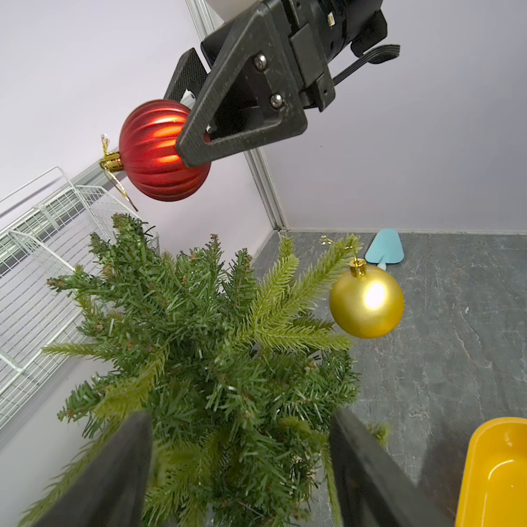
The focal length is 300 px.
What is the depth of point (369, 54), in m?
0.218
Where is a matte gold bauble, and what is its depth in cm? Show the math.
Location: (366, 295)
Edges: (345, 331), (388, 274)
Span in pixels = sqrt((388 - 345)^2 + (331 - 274)^2) = 71 px
Actual span: about 5.5 cm
Depth = focal length * actual span / span in pixels = 300 * 5.5 / 71 = 23.2 cm
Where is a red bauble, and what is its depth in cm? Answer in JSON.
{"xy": [161, 178], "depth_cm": 16.8}
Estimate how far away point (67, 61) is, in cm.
45.9
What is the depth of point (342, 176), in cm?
69.7
